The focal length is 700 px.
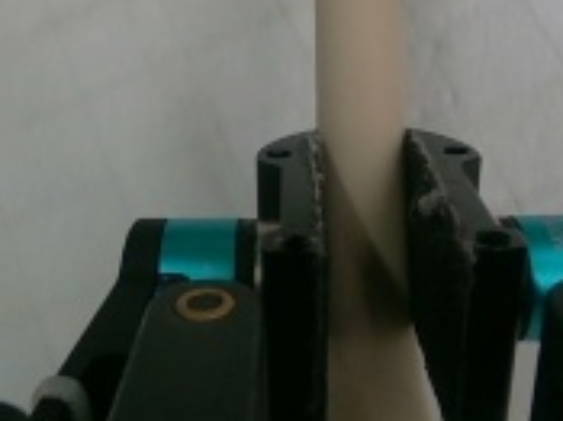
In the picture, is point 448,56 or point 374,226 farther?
point 448,56

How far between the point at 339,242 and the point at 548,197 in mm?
59

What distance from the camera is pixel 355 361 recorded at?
0.095m

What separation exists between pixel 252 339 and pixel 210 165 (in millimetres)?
84

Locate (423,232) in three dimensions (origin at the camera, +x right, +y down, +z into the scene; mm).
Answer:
(18, 3, 91)

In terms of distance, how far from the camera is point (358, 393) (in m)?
0.094

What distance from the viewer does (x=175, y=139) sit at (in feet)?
0.476

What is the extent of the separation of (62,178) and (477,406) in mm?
99

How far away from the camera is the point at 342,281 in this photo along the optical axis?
0.318 ft

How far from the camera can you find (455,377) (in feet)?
0.254

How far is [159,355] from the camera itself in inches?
2.41

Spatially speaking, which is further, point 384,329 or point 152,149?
point 152,149

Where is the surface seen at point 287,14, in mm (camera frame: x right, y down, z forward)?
(1, -43, 150)

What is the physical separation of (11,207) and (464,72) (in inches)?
3.86

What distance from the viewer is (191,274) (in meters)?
0.081

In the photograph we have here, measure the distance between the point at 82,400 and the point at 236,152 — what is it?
8.2 centimetres

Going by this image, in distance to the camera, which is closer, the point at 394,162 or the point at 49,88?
the point at 394,162

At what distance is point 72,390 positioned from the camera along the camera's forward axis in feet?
0.221

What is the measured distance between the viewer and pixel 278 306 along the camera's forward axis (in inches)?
2.96

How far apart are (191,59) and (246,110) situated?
17 millimetres

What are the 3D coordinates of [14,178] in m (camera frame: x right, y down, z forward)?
(-0.056, -0.007, 0.146)
